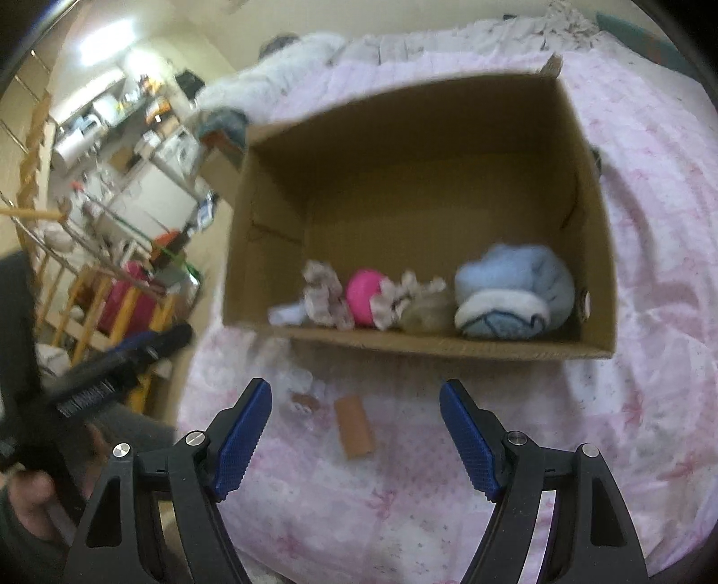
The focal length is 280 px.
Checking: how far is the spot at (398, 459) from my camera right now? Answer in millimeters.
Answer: The depth is 187 mm.
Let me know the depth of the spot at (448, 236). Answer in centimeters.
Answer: About 23.1 cm.
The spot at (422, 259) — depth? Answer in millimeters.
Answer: It's 240 mm away.
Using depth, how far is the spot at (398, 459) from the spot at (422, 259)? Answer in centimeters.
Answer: I get 16.9 cm.
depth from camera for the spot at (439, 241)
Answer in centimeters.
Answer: It's 23.5 cm away.
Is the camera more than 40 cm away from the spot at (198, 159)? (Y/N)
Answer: Y
